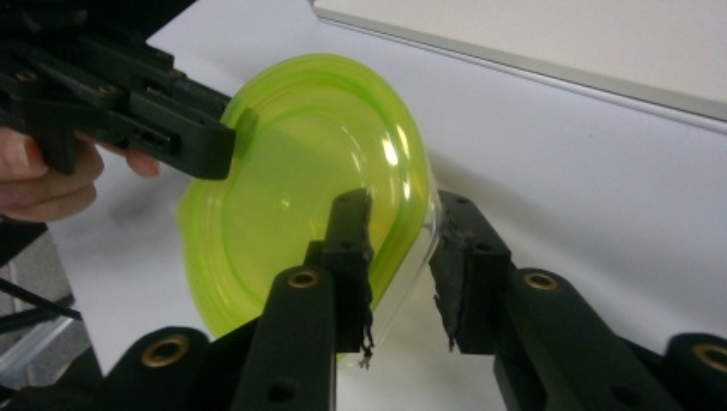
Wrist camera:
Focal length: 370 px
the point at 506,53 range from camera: 205 millimetres
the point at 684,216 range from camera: 143 millimetres
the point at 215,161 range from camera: 129 millimetres
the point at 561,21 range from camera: 201 millimetres
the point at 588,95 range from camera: 185 millimetres
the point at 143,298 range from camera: 217 millimetres
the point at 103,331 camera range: 214 millimetres
